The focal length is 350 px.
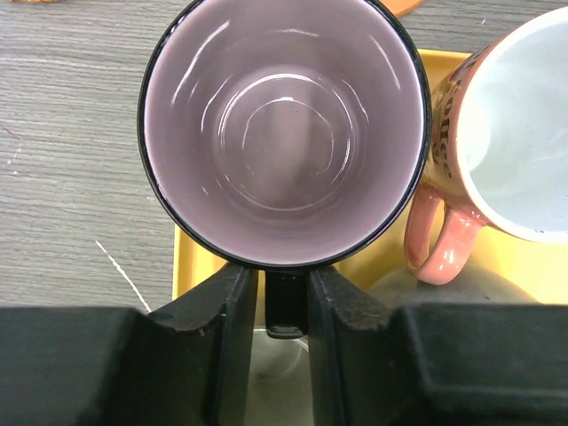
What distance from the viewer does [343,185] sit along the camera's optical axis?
5.46 inches

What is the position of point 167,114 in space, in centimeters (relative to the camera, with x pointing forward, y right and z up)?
(11.0, -3.7, 3.2)

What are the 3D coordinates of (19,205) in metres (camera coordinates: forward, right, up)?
(0.198, -0.152, 0.005)

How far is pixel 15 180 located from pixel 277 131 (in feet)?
0.528

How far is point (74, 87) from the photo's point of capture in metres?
0.188

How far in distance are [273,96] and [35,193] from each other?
0.155 m

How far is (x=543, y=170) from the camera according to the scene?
14.1 centimetres

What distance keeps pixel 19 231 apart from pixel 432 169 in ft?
0.730

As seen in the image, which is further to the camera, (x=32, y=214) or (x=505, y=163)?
(x=32, y=214)

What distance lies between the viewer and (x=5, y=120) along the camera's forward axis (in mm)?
191

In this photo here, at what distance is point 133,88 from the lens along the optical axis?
0.617ft

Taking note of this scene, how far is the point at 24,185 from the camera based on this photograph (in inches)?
7.72

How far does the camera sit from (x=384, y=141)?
12.1 cm

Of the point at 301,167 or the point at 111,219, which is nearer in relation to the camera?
the point at 301,167

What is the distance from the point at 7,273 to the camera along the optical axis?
0.669 ft

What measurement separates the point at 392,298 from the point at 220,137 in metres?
0.098

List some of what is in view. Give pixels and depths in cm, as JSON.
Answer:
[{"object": "purple cup", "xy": [284, 124], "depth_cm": 14.0}, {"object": "pink handle", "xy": [451, 246], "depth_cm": 12.6}]
